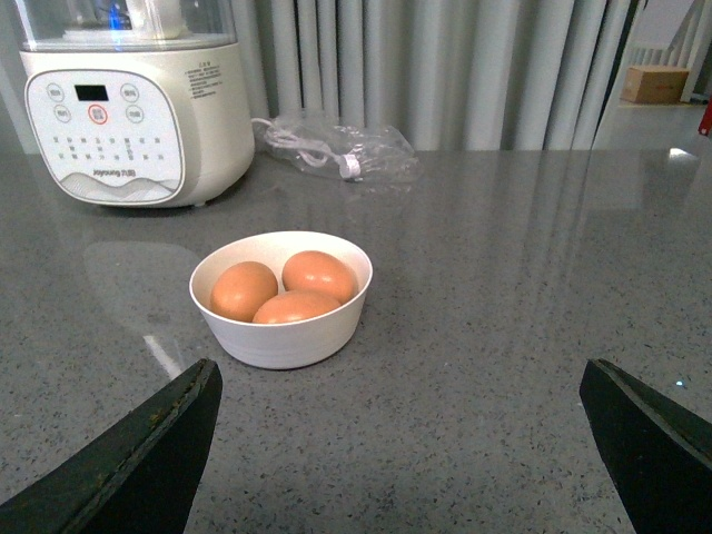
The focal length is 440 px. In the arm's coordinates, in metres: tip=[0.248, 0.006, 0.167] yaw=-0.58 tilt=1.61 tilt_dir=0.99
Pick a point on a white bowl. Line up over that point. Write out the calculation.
White bowl: pixel (290, 345)
Where the gripper would land: below the picture
Offset right in the picture ≈ -0.049 m
Offset up in the picture ≈ 0.128 m
Picture right, in the arm's axes = (cos(yaw), sin(yaw)) = (cos(-0.58), sin(-0.58)) = (0.836, -0.548)
Picture up, in the arm's axes = (-sin(yaw), cos(yaw)) = (0.548, 0.836)
Move = offset right * picture right + offset up * picture up = -0.049 * (0.836, -0.548) + 0.128 * (0.548, 0.836) = (0.029, 0.134) m
Goal = tip + move = (0.248, 0.006) + (0.029, 0.134) = (0.277, 0.140) m
Length of the move = sqrt(0.029^2 + 0.134^2) = 0.137 m
Already lined up (within 0.02 m)? 0.137 >= 0.02, so no
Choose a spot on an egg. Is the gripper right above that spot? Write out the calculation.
Egg: pixel (309, 269)
Where the gripper would land: below the picture
Offset right in the picture ≈ -0.044 m
Offset up in the picture ≈ 0.195 m
Picture right, in the arm's axes = (cos(yaw), sin(yaw)) = (cos(-0.58), sin(-0.58)) = (0.836, -0.548)
Picture up, in the arm's axes = (-sin(yaw), cos(yaw)) = (0.548, 0.836)
Move = offset right * picture right + offset up * picture up = -0.044 * (0.836, -0.548) + 0.195 * (0.548, 0.836) = (0.070, 0.187) m
Goal = tip + move = (0.248, 0.006) + (0.070, 0.187) = (0.318, 0.193) m
Length of the move = sqrt(0.070^2 + 0.187^2) = 0.200 m
Lined up (within 0.02 m)? 0.200 >= 0.02, so no
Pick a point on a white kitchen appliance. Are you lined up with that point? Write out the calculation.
White kitchen appliance: pixel (137, 97)
Where the gripper would land: below the picture
Offset right in the picture ≈ -0.213 m
Offset up in the picture ≈ 0.356 m
Picture right, in the arm's axes = (cos(yaw), sin(yaw)) = (cos(-0.58), sin(-0.58)) = (0.836, -0.548)
Picture up, in the arm's axes = (-sin(yaw), cos(yaw)) = (0.548, 0.836)
Move = offset right * picture right + offset up * picture up = -0.213 * (0.836, -0.548) + 0.356 * (0.548, 0.836) = (0.017, 0.414) m
Goal = tip + move = (0.248, 0.006) + (0.017, 0.414) = (0.265, 0.420) m
Length of the move = sqrt(0.017^2 + 0.414^2) = 0.414 m
Lined up (within 0.02 m)? 0.414 >= 0.02, so no
